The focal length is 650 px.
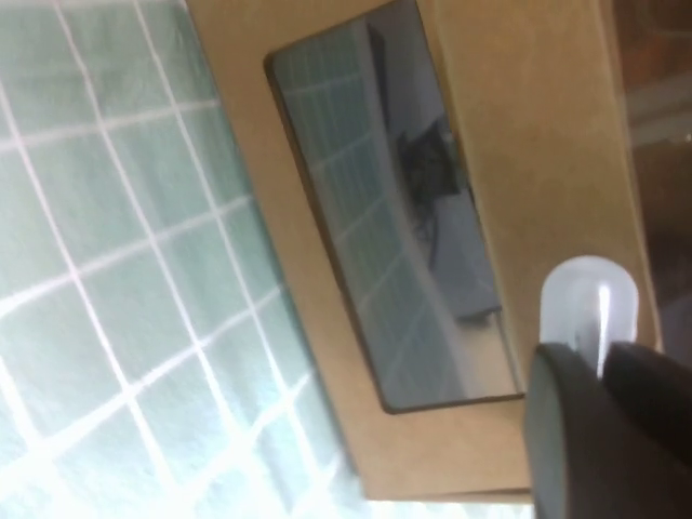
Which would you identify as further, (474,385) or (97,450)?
(474,385)

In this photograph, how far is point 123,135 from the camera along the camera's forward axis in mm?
278

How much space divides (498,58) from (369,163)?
0.245 ft

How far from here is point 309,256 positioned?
1.061 ft

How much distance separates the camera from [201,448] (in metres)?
0.28

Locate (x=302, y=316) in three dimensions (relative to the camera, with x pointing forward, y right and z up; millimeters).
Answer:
(337, -18, -25)

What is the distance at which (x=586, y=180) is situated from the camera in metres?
0.25

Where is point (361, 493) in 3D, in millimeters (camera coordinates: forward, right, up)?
(374, 14, -129)

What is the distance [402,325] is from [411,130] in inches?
3.70

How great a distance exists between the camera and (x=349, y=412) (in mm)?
342

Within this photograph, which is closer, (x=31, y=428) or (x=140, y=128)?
(x=31, y=428)

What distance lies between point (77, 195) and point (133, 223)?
2.7 centimetres

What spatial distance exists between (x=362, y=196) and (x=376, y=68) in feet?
0.19

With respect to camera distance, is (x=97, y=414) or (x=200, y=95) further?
(x=200, y=95)

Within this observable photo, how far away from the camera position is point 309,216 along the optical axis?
31.7 centimetres

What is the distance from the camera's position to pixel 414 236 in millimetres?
299

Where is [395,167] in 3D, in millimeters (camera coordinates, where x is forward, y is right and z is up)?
(292, 26, 45)

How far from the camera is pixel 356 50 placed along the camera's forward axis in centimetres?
28.2

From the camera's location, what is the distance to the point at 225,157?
0.33 metres

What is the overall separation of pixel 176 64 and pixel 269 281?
0.12m

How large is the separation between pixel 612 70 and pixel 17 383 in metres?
0.23
